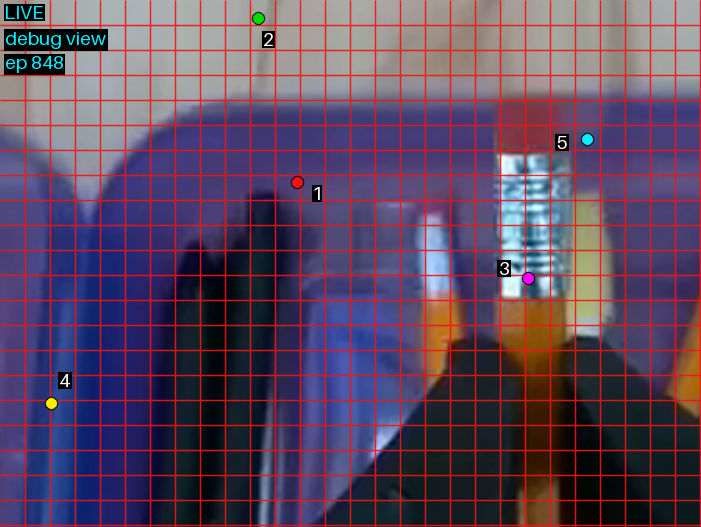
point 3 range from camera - 99 mm.
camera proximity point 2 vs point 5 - Point 5.
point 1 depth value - 200 mm.
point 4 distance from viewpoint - 183 mm.
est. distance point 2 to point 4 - 90 mm.
